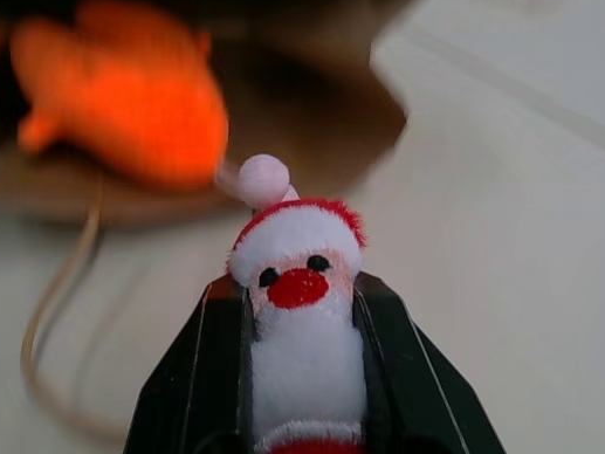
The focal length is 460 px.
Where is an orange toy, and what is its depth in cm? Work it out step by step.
Pixel: (121, 86)
Edge pixels: (12, 61), (224, 113)
Apparent span = √((224 - 12)² + (113 - 61)²) = 218 px
Actual span ≈ 8.3 cm
Distance = focal length × actual span / apparent span = 460 × 8.3 / 218 = 17.5 cm
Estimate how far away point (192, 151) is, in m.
0.179
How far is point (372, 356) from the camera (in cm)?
6.9
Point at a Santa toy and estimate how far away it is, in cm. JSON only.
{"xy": [295, 259], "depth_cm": 8.3}
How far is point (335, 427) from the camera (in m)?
0.065
